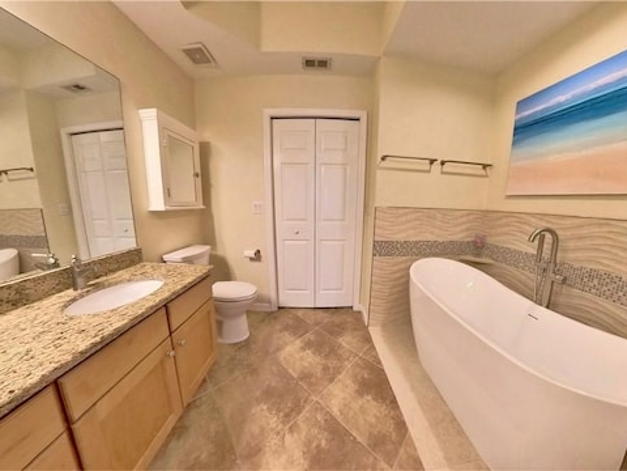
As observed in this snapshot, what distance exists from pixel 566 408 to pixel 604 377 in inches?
22.3

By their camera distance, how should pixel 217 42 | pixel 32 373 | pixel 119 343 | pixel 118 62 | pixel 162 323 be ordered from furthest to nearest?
1. pixel 217 42
2. pixel 118 62
3. pixel 162 323
4. pixel 119 343
5. pixel 32 373

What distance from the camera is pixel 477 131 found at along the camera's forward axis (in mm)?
1915

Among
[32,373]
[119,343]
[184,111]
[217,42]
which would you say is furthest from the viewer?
[184,111]

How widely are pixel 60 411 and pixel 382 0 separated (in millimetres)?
2737

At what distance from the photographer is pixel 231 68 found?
2.04 metres

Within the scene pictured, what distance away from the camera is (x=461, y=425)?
118 centimetres

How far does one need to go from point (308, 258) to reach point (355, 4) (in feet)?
6.87

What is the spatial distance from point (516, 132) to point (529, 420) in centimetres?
180

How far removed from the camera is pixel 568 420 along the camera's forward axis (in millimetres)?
736

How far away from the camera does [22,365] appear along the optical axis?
68 cm

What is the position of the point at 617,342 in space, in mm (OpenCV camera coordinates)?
(1374, 480, 996)

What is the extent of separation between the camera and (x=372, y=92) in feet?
6.80

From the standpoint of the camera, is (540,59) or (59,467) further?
(540,59)

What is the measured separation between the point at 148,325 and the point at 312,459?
96 centimetres

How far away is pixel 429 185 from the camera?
193cm

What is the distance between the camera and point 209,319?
154 cm

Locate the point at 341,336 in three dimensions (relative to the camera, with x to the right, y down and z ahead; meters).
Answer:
(0.25, 0.86, 1.99)

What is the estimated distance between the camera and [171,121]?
1.75 meters

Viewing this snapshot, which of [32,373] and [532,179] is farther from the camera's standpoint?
[532,179]

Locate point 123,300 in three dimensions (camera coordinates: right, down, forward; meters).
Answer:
(-1.00, 0.34, 1.29)

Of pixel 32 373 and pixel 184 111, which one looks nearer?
pixel 32 373

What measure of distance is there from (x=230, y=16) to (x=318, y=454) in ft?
8.65
